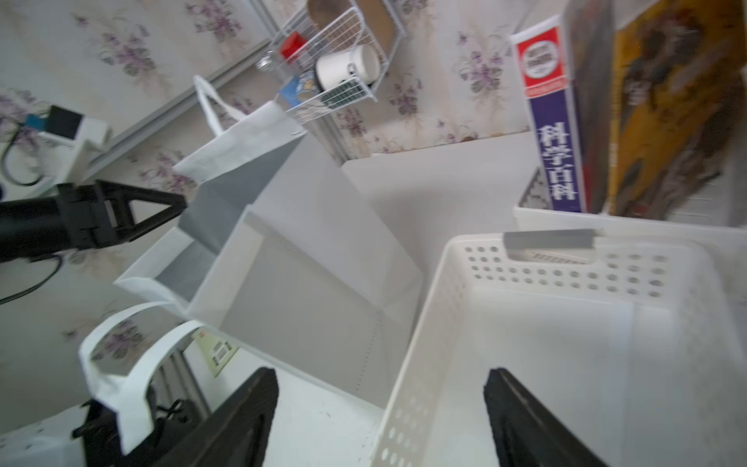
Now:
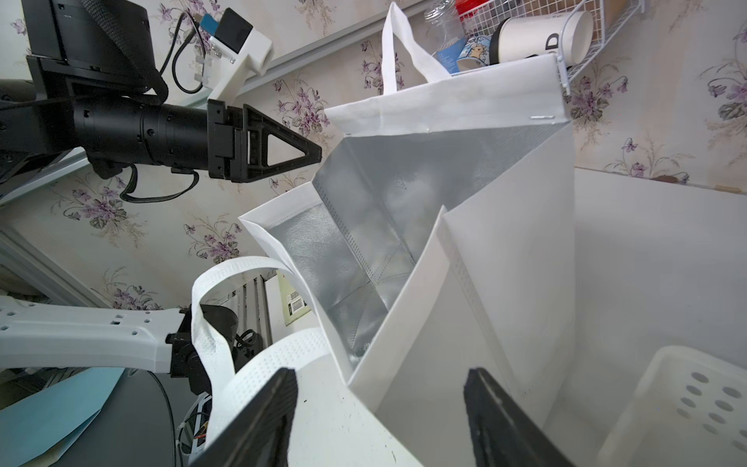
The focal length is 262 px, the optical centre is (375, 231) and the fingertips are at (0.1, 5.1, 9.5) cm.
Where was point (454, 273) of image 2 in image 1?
[271, 242]
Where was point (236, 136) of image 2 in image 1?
[94, 208]
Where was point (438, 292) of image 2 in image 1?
[257, 252]
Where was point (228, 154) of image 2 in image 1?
[90, 225]
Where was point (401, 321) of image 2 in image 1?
[225, 271]
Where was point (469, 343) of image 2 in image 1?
[314, 286]
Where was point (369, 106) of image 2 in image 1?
[202, 155]
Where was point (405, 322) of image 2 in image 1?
[229, 272]
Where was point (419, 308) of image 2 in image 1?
[240, 263]
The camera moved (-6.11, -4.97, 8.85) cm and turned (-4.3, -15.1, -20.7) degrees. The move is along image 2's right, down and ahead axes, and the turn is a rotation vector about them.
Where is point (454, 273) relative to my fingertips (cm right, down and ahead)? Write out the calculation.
Same point in image 1: (271, 242)
Lens distortion: small
Without the rotation = (271, 242) rotated by (4.3, 15.1, 20.7) degrees = (349, 199)
Parallax in x = 349 - 454 = -105 px
Pixels from centre = 349 - 375 = -26 px
Depth = (focal length × move right - pixels from centre × move ahead) / parallax = (262 × (-6.11) - (-26) × 8.85) / (-105) = (-1600.82 - (-230.1)) / (-105) = -1370.72 / (-105) = 13.1 cm
Right of the camera ≈ 3.9 cm
Down from the camera ≈ 1.9 cm
From the fingertips = (right, down, depth) - fingertips = (3.9, 1.9, 13.1) - (0.1, 5.1, 9.5) = (3.8, -3.2, 3.6) cm
Between the fingers? no
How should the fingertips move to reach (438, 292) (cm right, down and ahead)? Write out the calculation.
Same point in image 1: (257, 252)
Lens distortion: small
Without the rotation = (257, 252) rotated by (4.3, 15.1, 20.7) degrees = (335, 204)
Parallax in x = 335 - 438 = -103 px
Pixels from centre = 335 - 375 = -40 px
Depth = (focal length × move right - pixels from centre × move ahead) / parallax = (262 × (-6.11) - (-40) × 8.85) / (-103) = (-1600.82 - (-354)) / (-103) = -1246.82 / (-103) = 12.1 cm
Right of the camera ≈ 2.9 cm
Down from the camera ≈ 2.6 cm
From the fingertips = (right, down, depth) - fingertips = (2.9, 2.6, 12.1) - (0.1, 5.1, 9.5) = (2.8, -2.5, 2.6) cm
Between the fingers? no
